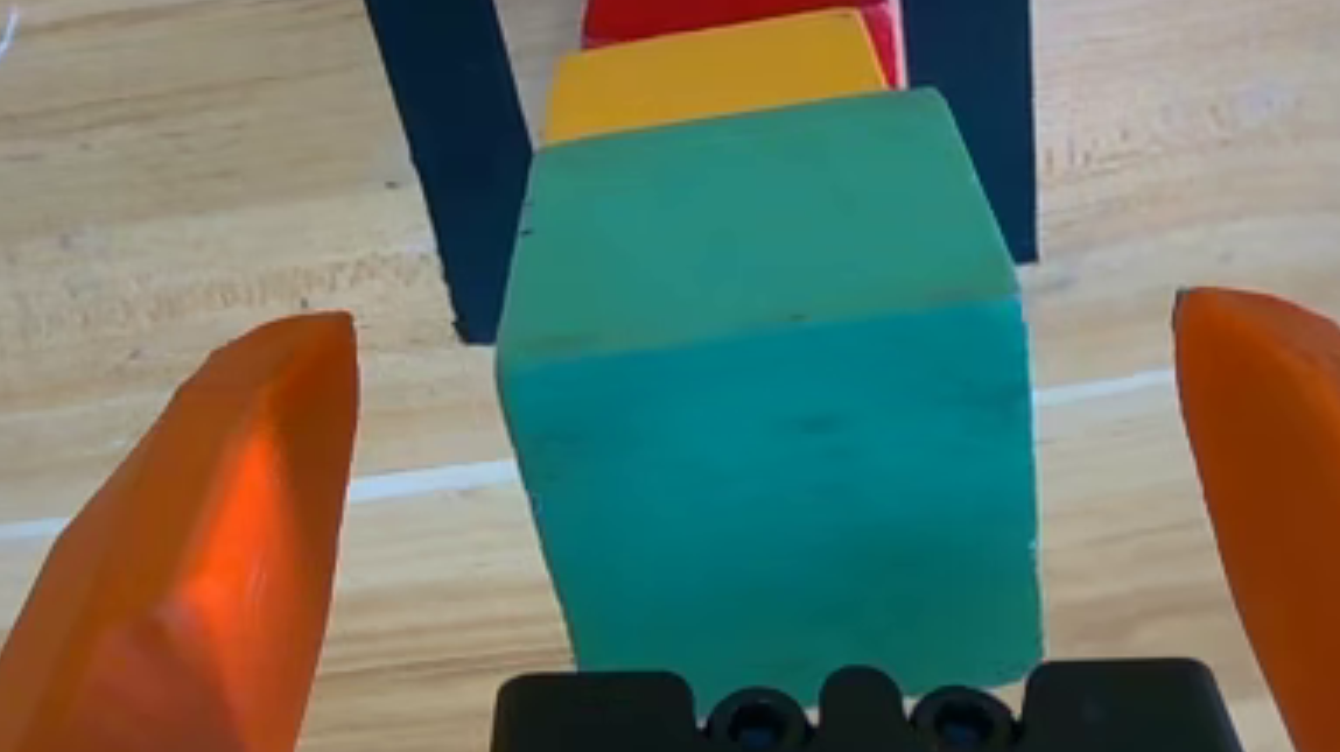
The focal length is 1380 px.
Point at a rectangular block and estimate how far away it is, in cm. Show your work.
Pixel: (760, 334)
Endpoints: (512, 432), (1027, 378)
Size in the image = √((1027 - 512)² + (432 - 378)²) = 518 px
Actual size ≈ 4.1 cm
Depth = focal length · actual size / size in the image = 1380 · 4.1 / 518 = 10.9 cm
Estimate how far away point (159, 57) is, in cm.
21.8
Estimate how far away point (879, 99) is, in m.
0.13
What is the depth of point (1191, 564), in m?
0.27
